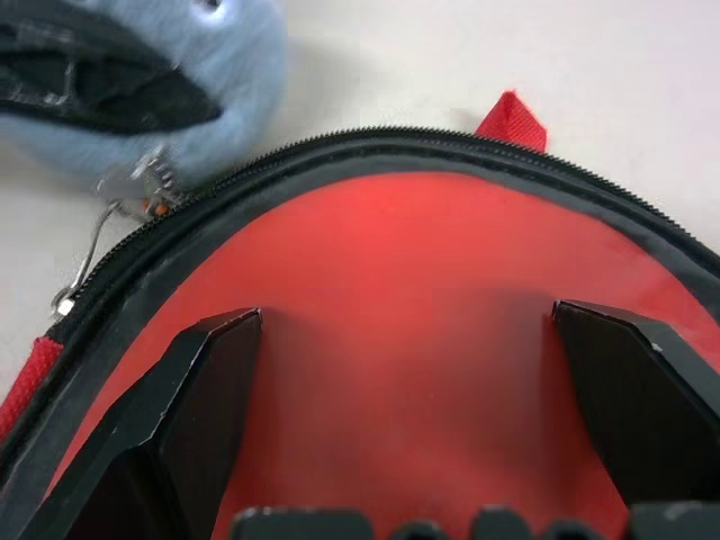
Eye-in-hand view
Query: Does the camera see point [699, 289] from a shorter distance than point [250, 489]?
Result: No.
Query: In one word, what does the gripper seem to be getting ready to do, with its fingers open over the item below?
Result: Grasping
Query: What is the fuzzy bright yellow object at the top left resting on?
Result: It's light blue, not yellow; it rests on a pale surface.
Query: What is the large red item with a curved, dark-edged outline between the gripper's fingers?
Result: It is a rounded red zippered case or pouch.
